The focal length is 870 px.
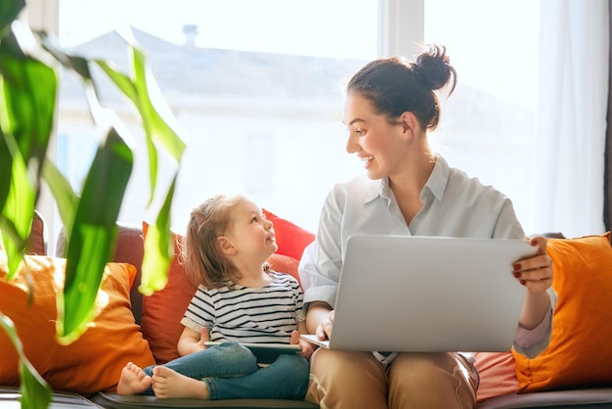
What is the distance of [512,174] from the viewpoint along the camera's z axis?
344 centimetres

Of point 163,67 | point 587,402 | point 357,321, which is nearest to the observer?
point 357,321

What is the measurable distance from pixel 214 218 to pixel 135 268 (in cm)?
26

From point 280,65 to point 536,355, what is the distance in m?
1.54

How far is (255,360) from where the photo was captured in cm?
211

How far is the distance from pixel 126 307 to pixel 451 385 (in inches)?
35.6

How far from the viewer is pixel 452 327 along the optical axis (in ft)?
5.84

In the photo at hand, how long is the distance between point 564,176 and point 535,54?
20.2 inches

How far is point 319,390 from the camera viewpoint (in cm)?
192

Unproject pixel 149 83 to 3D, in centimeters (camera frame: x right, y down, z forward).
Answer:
(-12, -9, 68)

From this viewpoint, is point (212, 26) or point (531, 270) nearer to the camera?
point (531, 270)

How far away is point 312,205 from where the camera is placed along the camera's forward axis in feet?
10.4

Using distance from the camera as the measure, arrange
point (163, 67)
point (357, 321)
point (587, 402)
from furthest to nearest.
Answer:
point (163, 67)
point (587, 402)
point (357, 321)

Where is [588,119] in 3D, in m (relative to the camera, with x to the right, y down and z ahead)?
(1.09, -0.33, 3.36)

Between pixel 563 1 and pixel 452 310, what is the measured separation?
6.55ft

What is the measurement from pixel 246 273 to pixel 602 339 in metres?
0.97

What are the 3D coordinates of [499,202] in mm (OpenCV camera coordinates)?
(473, -6, 2135)

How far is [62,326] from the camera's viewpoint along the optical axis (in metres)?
0.69

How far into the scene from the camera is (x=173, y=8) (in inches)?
118

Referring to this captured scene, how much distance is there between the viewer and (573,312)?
7.68ft

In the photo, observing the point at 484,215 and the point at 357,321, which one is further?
the point at 484,215

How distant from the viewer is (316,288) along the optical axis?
2160mm

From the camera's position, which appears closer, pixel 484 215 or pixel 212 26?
pixel 484 215
